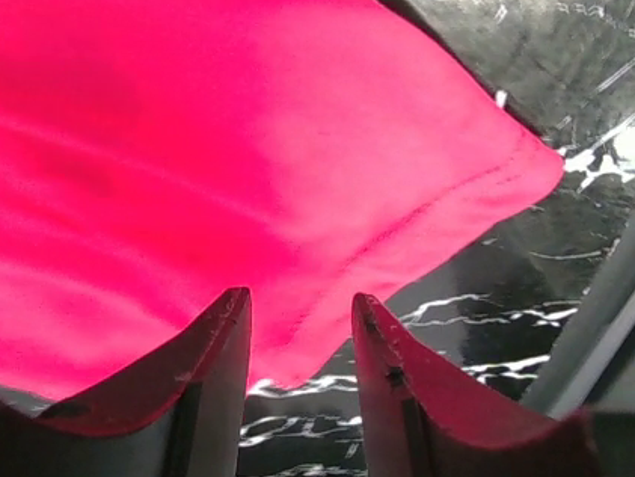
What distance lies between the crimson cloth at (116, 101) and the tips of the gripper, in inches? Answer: ~2.9 inches
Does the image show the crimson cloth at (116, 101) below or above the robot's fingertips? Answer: above
